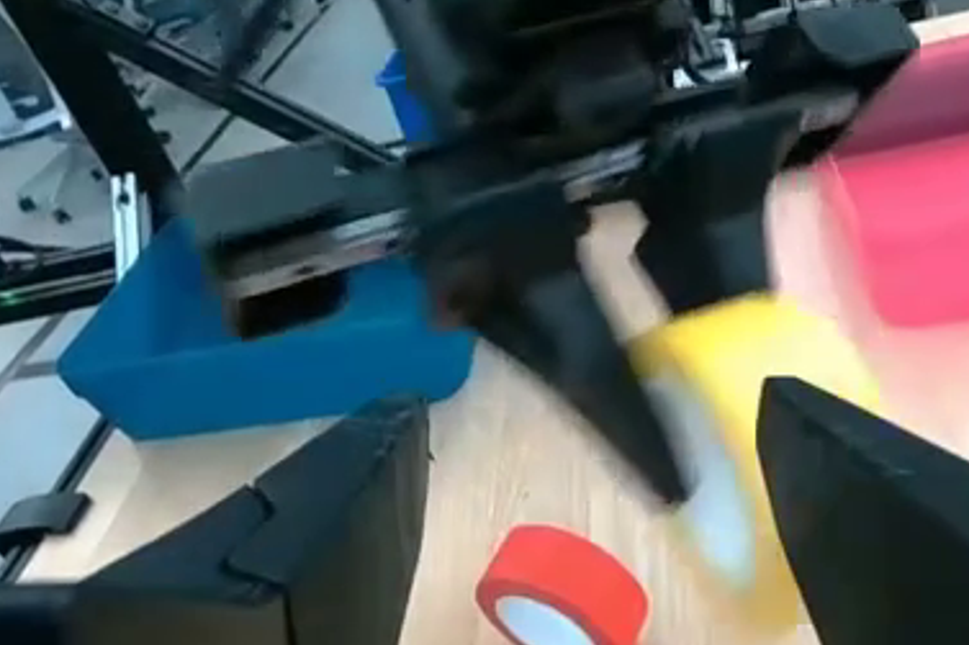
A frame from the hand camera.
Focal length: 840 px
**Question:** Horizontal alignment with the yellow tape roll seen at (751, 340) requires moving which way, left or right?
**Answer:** Right.

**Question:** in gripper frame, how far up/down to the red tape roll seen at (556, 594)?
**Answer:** Down by 6.0 in.

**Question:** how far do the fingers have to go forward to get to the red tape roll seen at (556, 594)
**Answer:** Roughly 5.3 in.

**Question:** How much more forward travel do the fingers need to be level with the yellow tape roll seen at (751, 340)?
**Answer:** Roughly 1.8 in.

